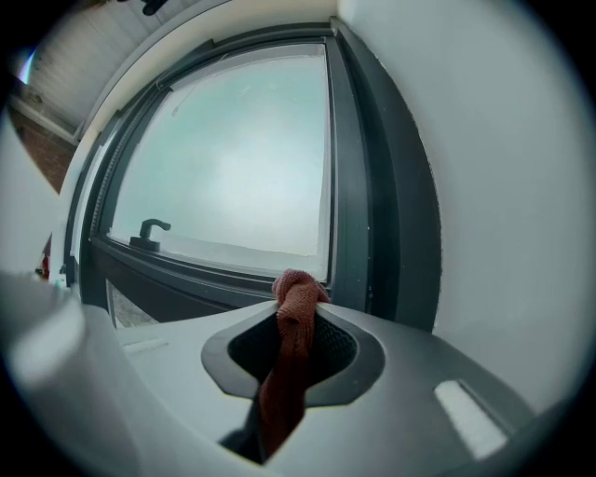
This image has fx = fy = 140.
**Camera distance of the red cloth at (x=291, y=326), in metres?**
0.081 metres

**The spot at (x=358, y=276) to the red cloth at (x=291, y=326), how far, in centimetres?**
7.1 centimetres

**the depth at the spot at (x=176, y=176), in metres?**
0.265 metres

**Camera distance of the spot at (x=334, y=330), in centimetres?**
6.5 centimetres

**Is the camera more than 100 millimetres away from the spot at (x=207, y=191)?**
yes

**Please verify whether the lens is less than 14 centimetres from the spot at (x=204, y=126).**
no

